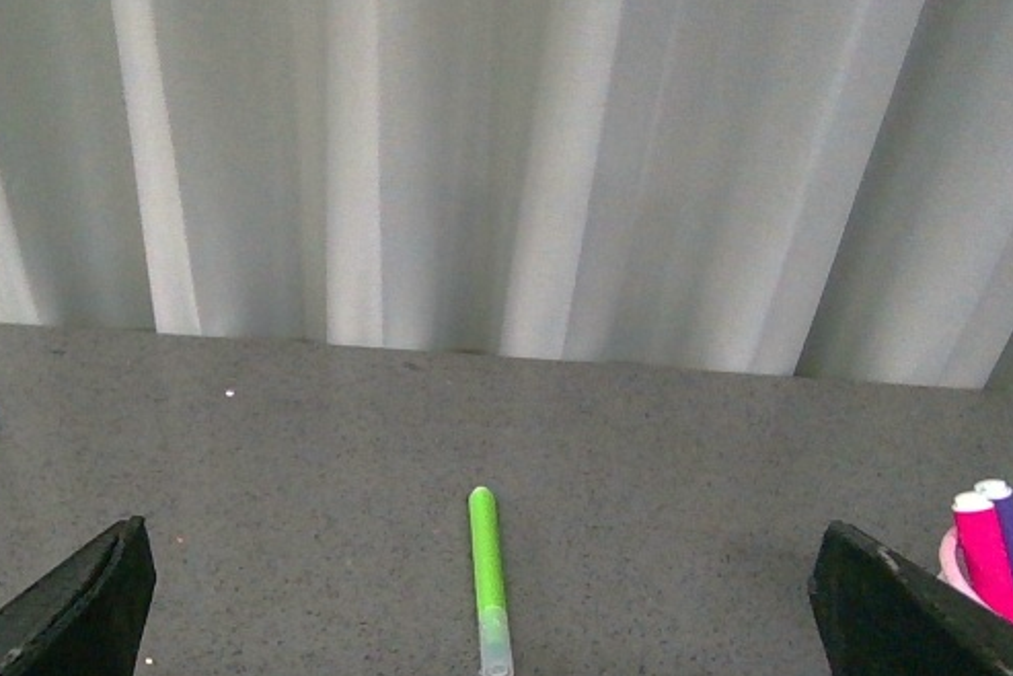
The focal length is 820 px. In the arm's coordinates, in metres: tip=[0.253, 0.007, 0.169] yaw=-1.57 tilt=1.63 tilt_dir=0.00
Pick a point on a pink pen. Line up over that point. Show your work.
Pink pen: at (972, 512)
Going straight down, the gripper lands: below the image
Error right in the image: about 0.233 m
Error up in the image: about 0.193 m
Image right, in the arm's axes = (cos(yaw), sin(yaw)) = (cos(-1.57), sin(-1.57)) = (0.001, -1.000)
Image up, in the arm's axes = (-sin(yaw), cos(yaw)) = (1.000, 0.001)
Move = error right * image right + error up * image up = 0.233 * (0.001, -1.000) + 0.193 * (1.000, 0.001) = (0.193, -0.233) m
Target = tip + move = (0.253, 0.007) + (0.193, -0.233) = (0.446, -0.226) m
Length of the move = sqrt(0.193^2 + (-0.233)^2) = 0.303 m
Lined up already (within 0.02 m)? 0.303 >= 0.02, so no
